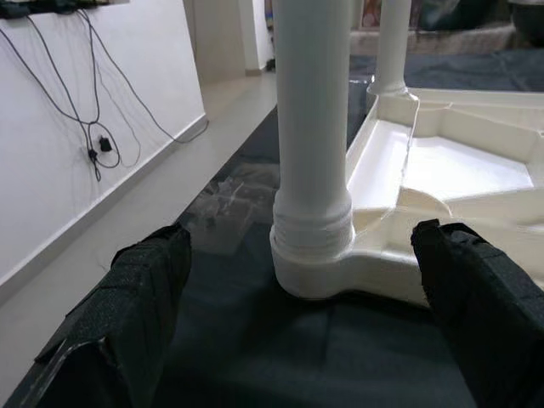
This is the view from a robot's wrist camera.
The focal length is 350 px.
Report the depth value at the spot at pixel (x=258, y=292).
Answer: 21.9 centimeters
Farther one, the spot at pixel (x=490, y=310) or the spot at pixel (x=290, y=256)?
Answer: the spot at pixel (x=290, y=256)
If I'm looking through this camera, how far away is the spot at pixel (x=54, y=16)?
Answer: 120.6 centimeters
